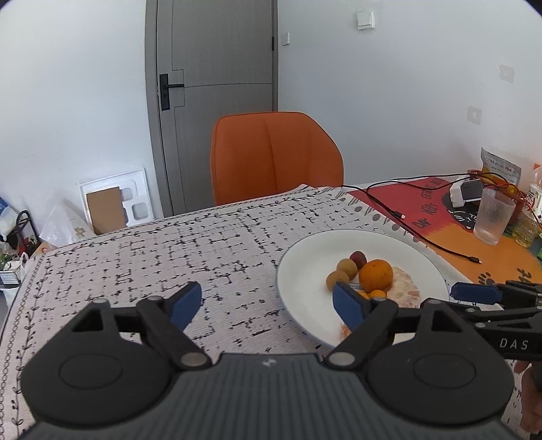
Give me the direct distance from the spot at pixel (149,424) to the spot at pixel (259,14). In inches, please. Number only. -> 76.4
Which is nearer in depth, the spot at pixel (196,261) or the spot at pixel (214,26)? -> spot at pixel (196,261)
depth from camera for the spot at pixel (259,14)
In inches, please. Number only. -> 50.2
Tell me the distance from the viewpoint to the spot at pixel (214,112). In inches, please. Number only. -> 58.9
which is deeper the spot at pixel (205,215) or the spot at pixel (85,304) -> spot at pixel (205,215)
